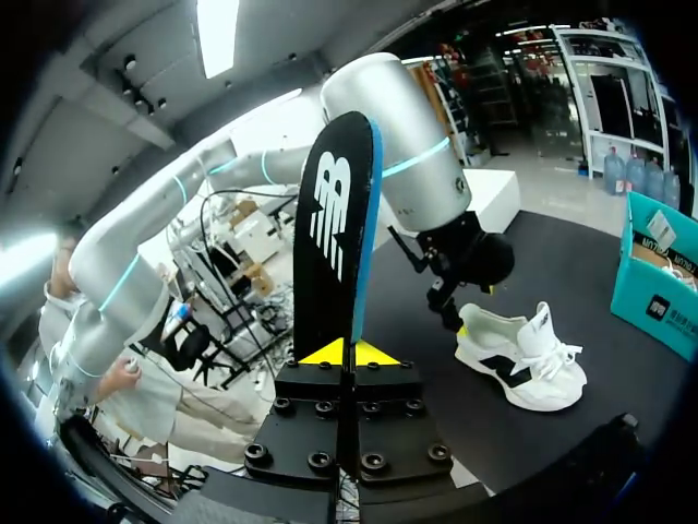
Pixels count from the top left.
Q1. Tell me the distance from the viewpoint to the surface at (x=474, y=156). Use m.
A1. 2.818

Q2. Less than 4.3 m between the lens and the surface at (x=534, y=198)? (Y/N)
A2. Y

